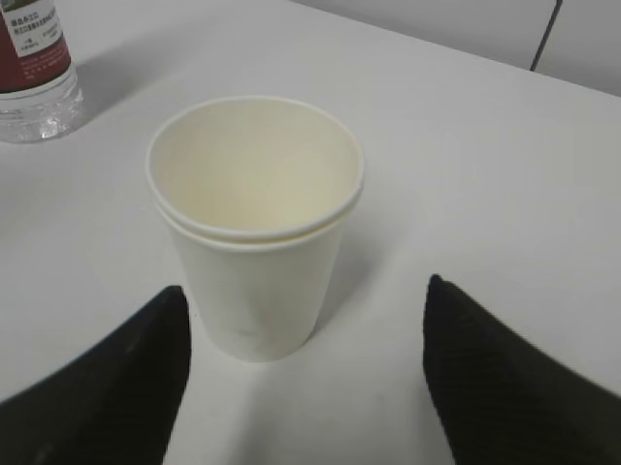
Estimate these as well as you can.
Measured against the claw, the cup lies left.
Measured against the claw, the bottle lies left.
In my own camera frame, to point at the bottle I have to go up.
